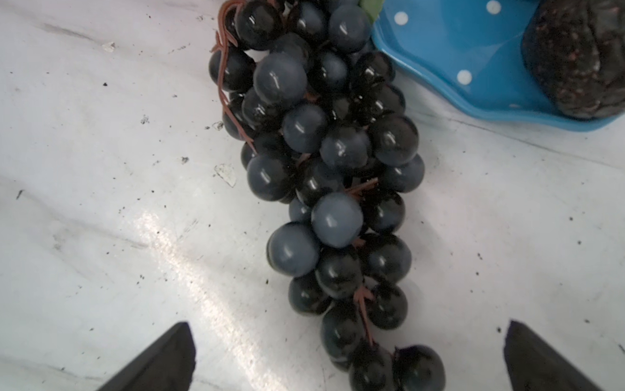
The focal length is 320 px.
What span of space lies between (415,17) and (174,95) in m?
0.132

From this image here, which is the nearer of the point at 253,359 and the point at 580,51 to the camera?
the point at 580,51

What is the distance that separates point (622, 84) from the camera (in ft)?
0.322

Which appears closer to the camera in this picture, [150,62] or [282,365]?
[282,365]

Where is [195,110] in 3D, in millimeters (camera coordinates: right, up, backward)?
(-60, 42, -170)

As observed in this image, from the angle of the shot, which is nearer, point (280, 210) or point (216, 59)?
point (216, 59)

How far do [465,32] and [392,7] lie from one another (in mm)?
39

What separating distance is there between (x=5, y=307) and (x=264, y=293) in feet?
0.401

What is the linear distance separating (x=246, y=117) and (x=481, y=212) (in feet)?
0.386

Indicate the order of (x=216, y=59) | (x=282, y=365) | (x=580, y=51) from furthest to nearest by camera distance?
(x=282, y=365), (x=216, y=59), (x=580, y=51)

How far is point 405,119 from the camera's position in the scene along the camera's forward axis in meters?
0.114

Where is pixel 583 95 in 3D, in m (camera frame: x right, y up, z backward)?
(0.102, 0.035, -0.105)

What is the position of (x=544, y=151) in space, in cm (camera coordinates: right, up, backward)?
(11.9, 2.1, -14.7)

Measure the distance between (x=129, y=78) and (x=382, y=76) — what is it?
0.445 ft

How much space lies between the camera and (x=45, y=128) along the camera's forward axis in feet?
0.586

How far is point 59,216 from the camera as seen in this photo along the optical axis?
173mm

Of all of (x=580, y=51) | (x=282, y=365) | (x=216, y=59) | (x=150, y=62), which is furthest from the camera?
(x=150, y=62)

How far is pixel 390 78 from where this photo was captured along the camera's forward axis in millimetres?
126

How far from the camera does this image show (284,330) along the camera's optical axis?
0.156 meters

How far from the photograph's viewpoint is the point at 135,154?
0.172 m

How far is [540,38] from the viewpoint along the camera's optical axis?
0.111 metres

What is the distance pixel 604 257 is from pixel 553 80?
0.090 meters

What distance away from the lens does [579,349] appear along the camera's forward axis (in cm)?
13.9
